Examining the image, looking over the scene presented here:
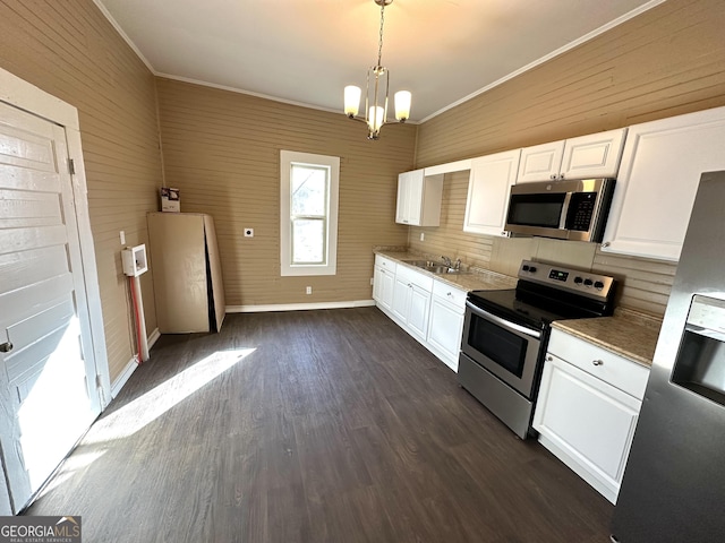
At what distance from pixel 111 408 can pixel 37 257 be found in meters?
1.33

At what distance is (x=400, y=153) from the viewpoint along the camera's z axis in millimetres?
4645

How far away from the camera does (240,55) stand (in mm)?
2893

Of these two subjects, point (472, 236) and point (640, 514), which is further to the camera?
point (472, 236)

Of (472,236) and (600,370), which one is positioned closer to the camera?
(600,370)

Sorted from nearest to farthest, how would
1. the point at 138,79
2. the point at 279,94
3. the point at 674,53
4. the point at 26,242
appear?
1. the point at 26,242
2. the point at 674,53
3. the point at 138,79
4. the point at 279,94

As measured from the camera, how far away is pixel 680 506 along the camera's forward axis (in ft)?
4.11

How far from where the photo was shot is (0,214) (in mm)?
1371

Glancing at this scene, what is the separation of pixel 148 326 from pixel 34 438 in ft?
6.00

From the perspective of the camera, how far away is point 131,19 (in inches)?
94.7

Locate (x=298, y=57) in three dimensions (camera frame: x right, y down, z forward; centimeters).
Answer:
(-61, -205, 283)

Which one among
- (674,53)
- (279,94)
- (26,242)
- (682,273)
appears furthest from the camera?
(279,94)

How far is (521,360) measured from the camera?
213 centimetres

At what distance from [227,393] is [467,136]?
12.4 ft

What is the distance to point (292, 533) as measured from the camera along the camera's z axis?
1458 mm

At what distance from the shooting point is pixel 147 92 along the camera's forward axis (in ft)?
10.8

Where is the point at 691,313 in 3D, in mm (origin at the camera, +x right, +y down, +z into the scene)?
(1348, 174, 1214)

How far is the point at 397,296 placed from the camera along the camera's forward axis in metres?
4.14

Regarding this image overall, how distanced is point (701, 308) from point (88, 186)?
3.51 m

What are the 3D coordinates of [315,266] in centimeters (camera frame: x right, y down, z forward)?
(-73, -8, 459)

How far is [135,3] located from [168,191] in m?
1.75

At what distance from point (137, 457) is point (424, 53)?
12.3 ft

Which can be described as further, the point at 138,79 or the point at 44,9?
the point at 138,79
